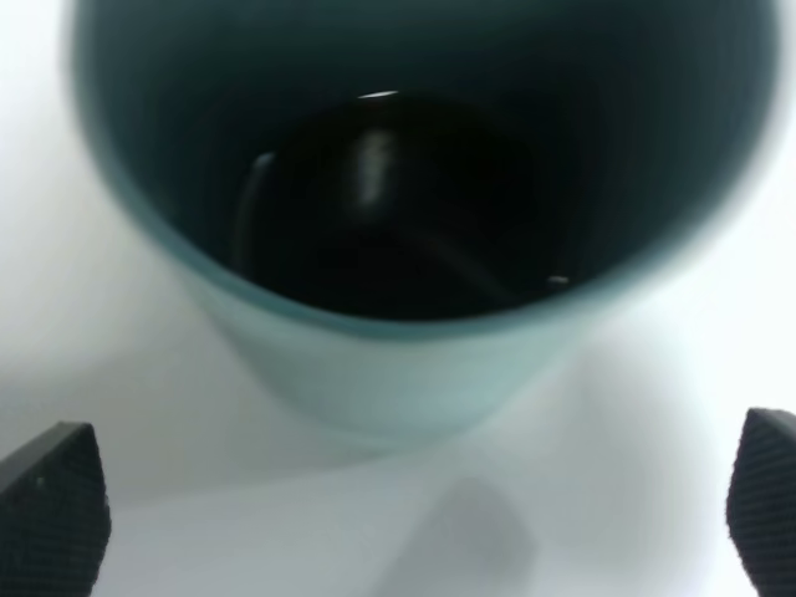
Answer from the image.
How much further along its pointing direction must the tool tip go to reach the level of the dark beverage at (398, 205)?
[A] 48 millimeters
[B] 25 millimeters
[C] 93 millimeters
C
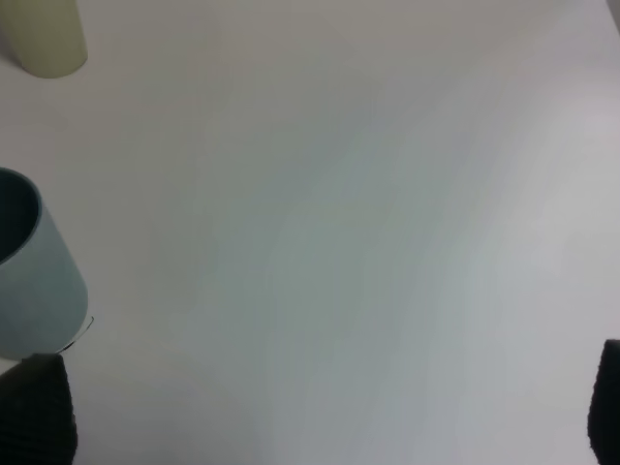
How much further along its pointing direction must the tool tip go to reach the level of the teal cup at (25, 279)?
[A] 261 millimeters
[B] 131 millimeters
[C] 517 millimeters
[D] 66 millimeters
B
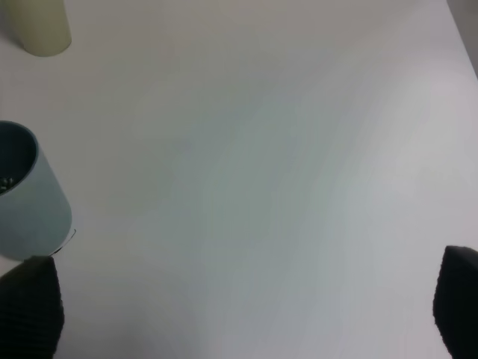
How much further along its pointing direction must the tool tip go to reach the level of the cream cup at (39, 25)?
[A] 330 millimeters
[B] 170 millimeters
A
